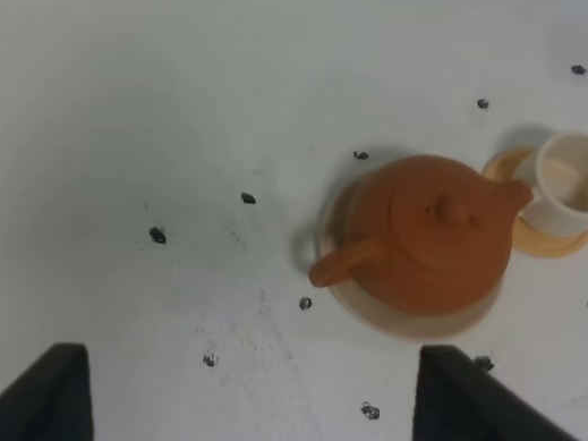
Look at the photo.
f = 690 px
measured depth of the pale beige saucer at (533, 242) (inches)	16.4
the brown teapot at (427, 247) depth along approach from fingertips (inches)	8.1
TCP lateral offset to the pale beige saucer at (533, 242) (inches; count right as positive)	+6.8
left or right from the gripper to the brown teapot at (427, 247)	right
